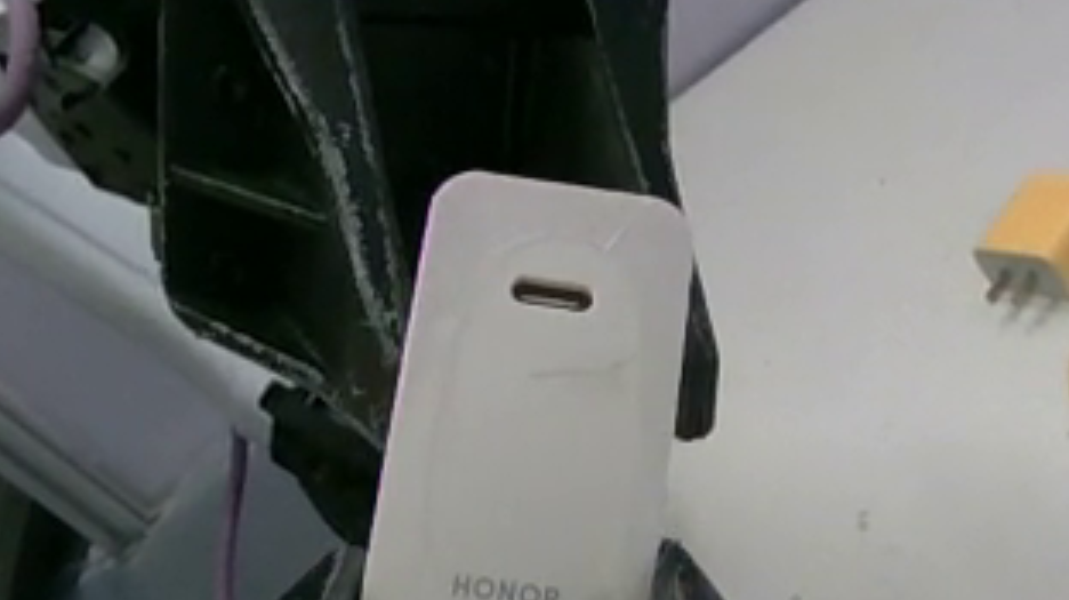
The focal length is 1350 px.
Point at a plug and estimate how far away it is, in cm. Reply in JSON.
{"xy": [1050, 241], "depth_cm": 52.6}
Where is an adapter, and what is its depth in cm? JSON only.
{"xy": [515, 536], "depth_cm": 13.5}
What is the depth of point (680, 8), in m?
0.821
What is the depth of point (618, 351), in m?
0.139
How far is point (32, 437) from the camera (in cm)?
83.6
